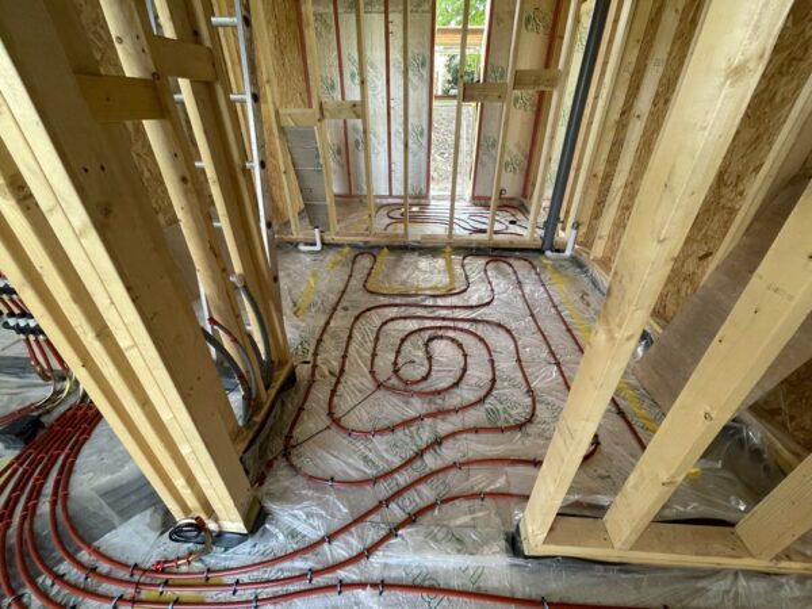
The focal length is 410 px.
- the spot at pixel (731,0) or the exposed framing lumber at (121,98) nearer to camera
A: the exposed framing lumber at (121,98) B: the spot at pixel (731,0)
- B
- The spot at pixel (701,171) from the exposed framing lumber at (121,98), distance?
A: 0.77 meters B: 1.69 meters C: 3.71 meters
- B
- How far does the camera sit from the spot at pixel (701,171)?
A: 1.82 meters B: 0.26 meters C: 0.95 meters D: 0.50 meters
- C
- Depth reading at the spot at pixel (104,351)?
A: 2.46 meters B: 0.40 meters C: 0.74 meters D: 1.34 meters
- D
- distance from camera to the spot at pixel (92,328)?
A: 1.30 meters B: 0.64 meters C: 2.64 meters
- A
